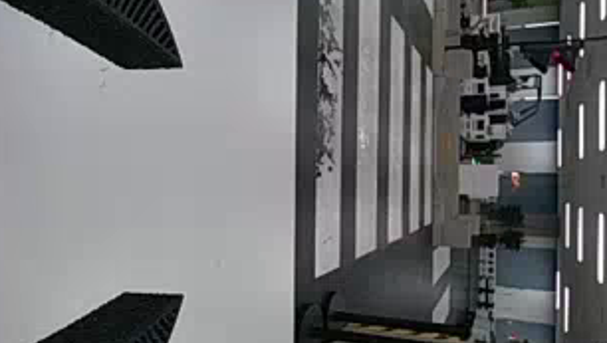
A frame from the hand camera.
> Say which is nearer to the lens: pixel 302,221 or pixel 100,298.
Pixel 100,298.
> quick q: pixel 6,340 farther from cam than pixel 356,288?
No.
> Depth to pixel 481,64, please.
Approx. 28.2 feet.
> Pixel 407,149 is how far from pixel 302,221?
Approx. 8.9 feet.
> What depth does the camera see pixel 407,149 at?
Approx. 15.9 feet.
